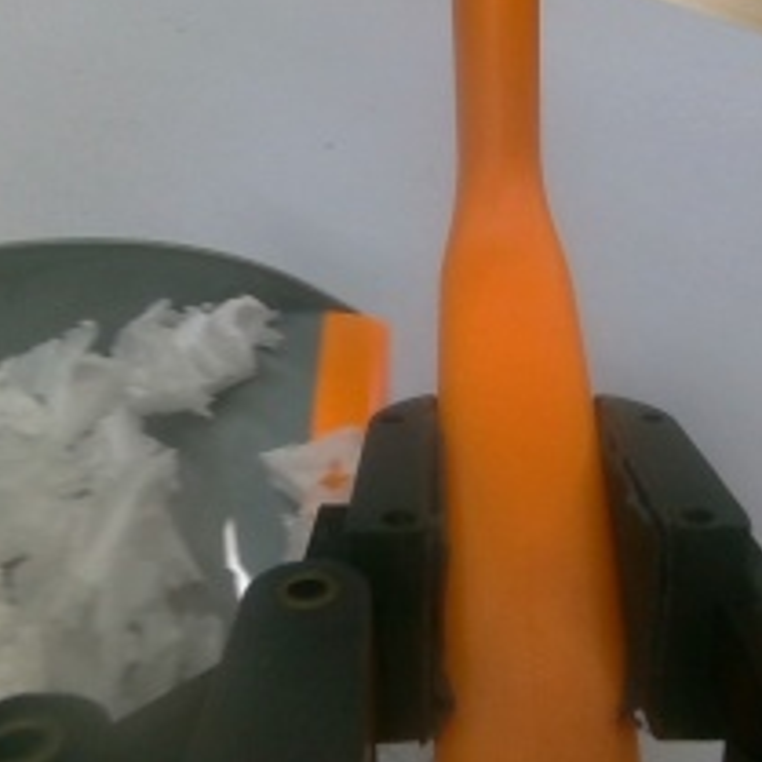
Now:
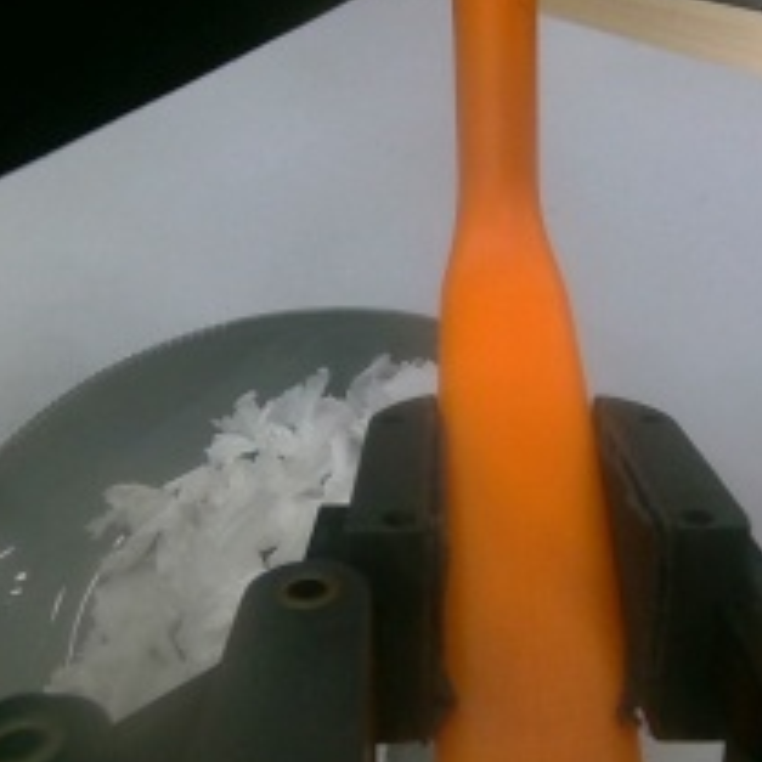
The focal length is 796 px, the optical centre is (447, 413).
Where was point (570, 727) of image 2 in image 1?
moved
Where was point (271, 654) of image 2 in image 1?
on the gripper
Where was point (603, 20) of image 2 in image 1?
out of view
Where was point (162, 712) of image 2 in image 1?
on the gripper
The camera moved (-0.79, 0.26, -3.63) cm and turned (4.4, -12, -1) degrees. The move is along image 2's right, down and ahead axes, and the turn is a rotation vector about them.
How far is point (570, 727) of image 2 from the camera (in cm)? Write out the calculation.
Same point in image 1: it moved, so can't triangulate
Depth ≈ 7.8 cm
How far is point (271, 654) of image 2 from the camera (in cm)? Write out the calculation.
Same point in image 1: it moves with the camera, so can't triangulate
Depth ≈ 6.3 cm
